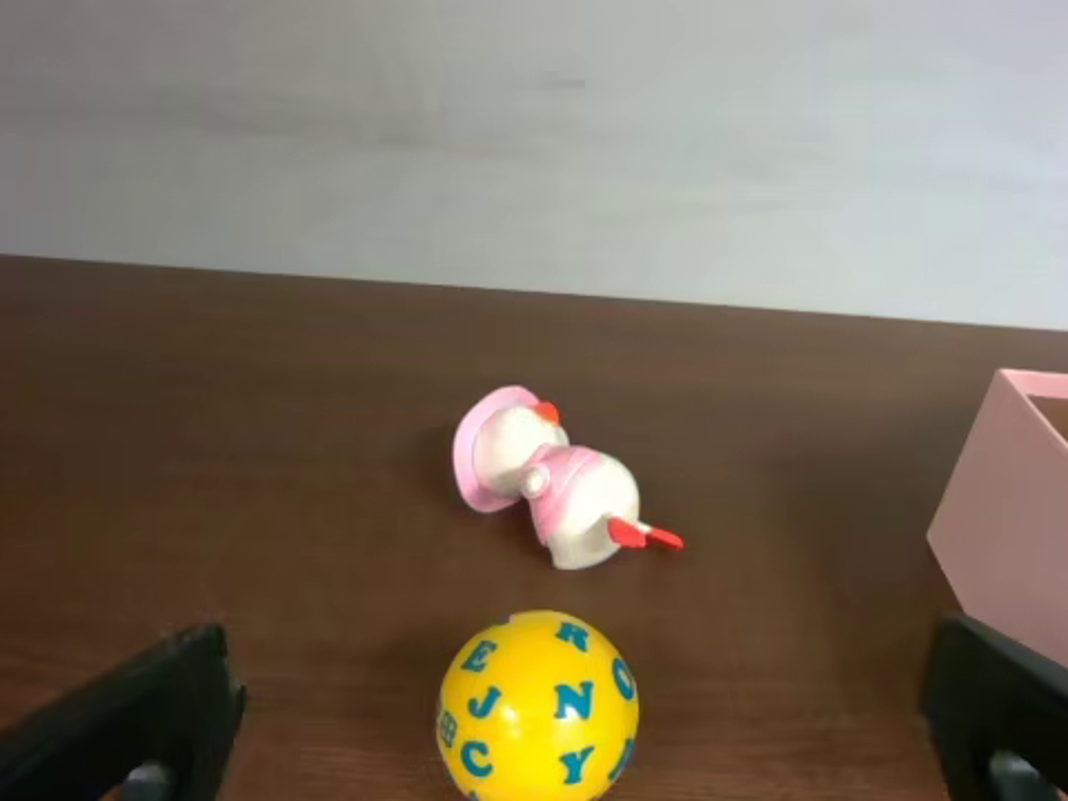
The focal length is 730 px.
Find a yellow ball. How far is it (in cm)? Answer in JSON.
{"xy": [537, 704], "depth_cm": 22.3}
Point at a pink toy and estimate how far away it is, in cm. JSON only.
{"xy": [519, 459], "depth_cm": 35.0}
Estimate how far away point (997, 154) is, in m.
0.56
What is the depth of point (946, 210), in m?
0.58
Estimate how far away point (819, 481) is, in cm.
41.8
